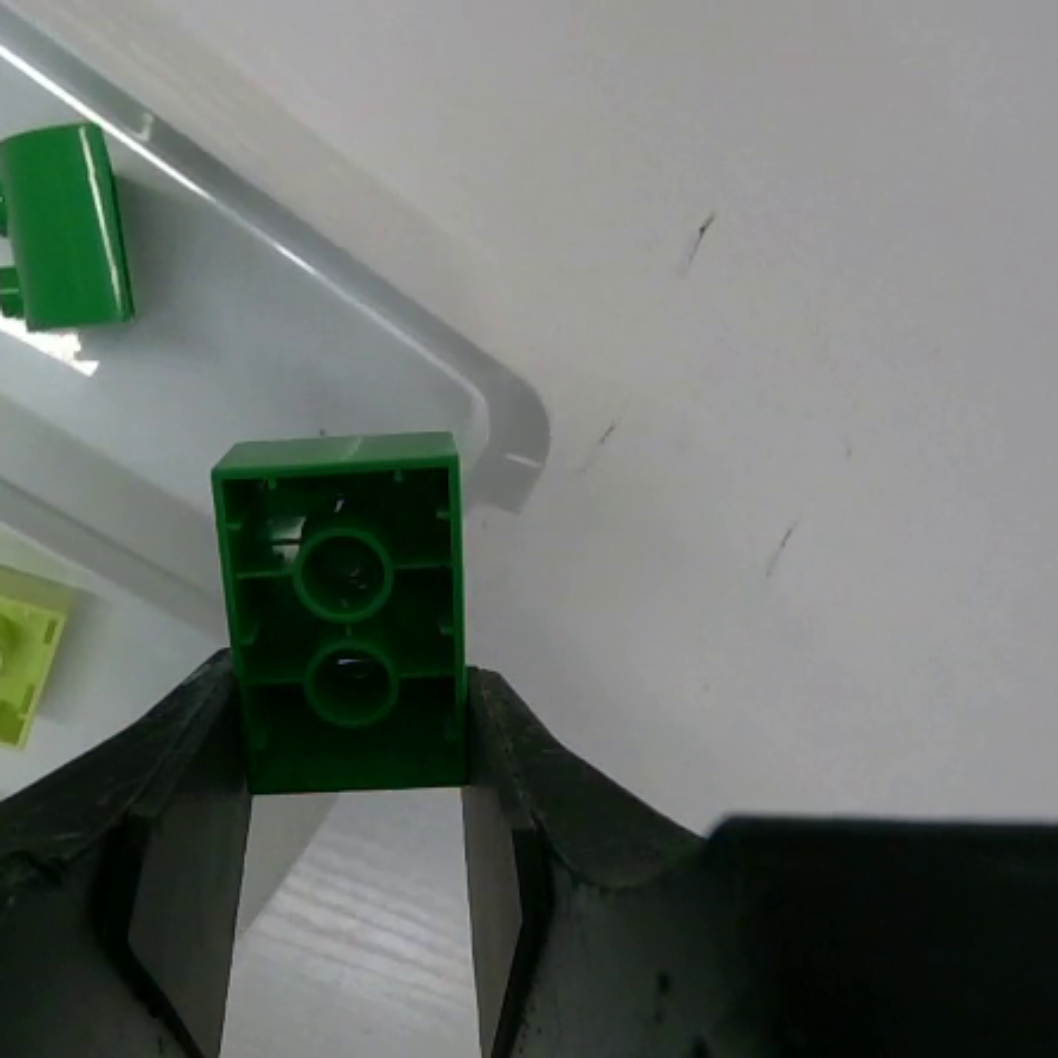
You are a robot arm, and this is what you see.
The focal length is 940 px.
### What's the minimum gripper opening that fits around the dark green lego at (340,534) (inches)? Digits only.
1.3

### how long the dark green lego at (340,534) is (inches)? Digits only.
2.0

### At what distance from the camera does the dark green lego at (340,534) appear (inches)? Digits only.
5.0

